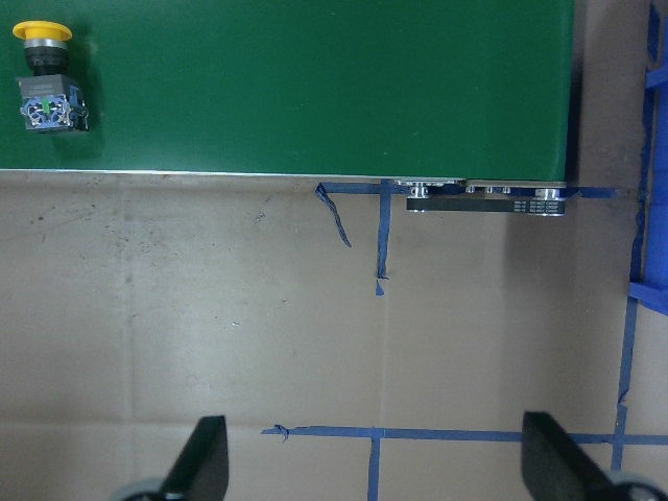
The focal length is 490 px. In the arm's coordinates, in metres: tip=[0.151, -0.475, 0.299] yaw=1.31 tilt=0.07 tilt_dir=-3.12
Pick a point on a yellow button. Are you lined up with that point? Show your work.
Yellow button: at (28, 30)
Where the gripper would land: (356, 297)
Offset right in the picture ≈ -0.243 m
Offset up in the picture ≈ 0.221 m
Picture right, in the arm's axes = (cos(yaw), sin(yaw)) = (cos(1.31), sin(1.31)) = (0.258, 0.966)
Picture up, in the arm's axes = (-sin(yaw), cos(yaw)) = (-0.966, 0.258)
Move = offset right × picture right + offset up × picture up = -0.243 × (0.258, 0.966) + 0.221 × (-0.966, 0.258) = (-0.276, -0.178) m
New position = tip + move = (0.151, -0.475) + (-0.276, -0.178) = (-0.125, -0.653) m
Length of the move = √((-0.276)² + (-0.178)²) = 0.328 m
Lined up (within 0.02 m)? 0.328 ≥ 0.02, so no
